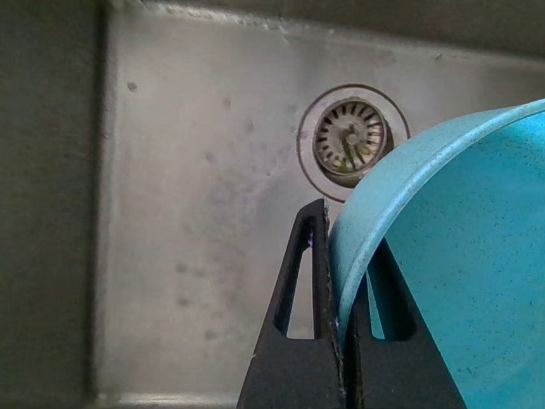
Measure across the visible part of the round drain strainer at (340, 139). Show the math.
Physical size ≈ 10.2 cm
Edges: (305, 174), (385, 96)
Size in pixels = √((385 - 305)² + (174 - 96)²) = 112 px
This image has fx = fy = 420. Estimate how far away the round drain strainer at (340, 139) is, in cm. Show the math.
Depth = focal length · physical size / size in pixels = 420 · 10.2 / 112 = 38.2 cm
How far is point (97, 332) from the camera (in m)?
0.37
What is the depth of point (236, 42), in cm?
35.2
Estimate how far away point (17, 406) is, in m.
0.25
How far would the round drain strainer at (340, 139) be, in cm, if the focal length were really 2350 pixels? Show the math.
Depth = focal length · physical size / size in pixels = 2350 · 10.2 / 112 = 214.0 cm
